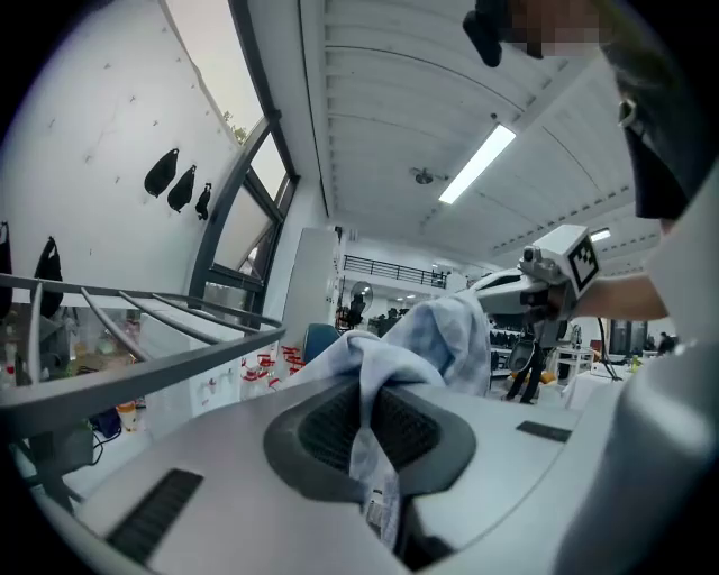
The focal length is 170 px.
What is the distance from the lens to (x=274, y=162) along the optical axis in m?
1.498

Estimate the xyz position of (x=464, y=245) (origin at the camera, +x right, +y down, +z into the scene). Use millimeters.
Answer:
(2280, -987, 3417)

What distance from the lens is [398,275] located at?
7.161m

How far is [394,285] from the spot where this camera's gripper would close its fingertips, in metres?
7.058

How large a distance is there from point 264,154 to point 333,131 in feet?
2.685

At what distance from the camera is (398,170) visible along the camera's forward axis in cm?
198.7

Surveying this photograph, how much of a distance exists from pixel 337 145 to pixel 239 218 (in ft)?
4.802

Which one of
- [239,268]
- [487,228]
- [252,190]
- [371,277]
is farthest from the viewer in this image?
[371,277]

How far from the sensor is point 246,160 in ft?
3.106

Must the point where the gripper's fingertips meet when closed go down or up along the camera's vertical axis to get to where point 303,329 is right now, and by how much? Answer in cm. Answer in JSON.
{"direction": "down", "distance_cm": 37.9}

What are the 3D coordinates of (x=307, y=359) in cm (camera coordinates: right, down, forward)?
(-45.1, 57.8, 129.3)

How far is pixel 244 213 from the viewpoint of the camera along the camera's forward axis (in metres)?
1.267

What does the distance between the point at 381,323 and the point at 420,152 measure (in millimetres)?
1983

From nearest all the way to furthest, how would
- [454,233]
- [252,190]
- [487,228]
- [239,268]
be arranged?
[252,190] < [239,268] < [487,228] < [454,233]

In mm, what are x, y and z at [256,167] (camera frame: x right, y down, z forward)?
(-1002, -1153, 1253)

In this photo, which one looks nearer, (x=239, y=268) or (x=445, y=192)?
(x=239, y=268)

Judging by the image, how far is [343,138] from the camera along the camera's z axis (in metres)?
1.606

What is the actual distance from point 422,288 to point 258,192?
6807 millimetres

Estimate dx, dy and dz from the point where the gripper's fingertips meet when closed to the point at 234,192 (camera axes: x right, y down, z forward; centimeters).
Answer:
(-93.1, -75.1, 84.4)

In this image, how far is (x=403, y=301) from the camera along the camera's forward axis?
6933 millimetres

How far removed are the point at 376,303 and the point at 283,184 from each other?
18.231 feet

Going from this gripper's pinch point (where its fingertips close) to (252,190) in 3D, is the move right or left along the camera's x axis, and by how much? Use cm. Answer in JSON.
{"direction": "left", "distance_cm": 97.2}

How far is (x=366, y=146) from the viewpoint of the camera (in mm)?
1685

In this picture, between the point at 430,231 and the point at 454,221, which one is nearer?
the point at 454,221

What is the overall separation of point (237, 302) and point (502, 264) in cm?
550.8

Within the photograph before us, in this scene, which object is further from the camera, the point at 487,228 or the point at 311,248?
the point at 487,228

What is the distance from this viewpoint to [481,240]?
10.428 feet
